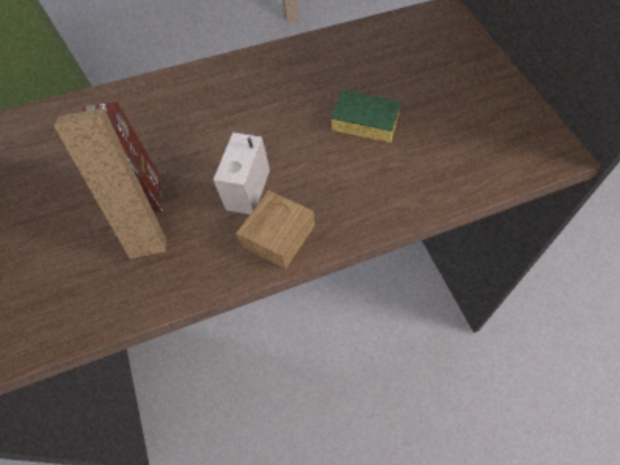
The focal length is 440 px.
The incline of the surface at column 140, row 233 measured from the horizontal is 70 deg.
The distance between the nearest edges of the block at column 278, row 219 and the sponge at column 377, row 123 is 0.18 m.
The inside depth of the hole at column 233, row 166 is 0.01 m.
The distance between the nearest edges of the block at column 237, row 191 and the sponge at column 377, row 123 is 0.13 m.
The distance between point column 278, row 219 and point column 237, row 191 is 0.07 m.
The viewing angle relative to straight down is 32 deg.
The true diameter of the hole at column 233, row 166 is 0.02 m.
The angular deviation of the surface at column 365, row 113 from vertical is 90 deg.
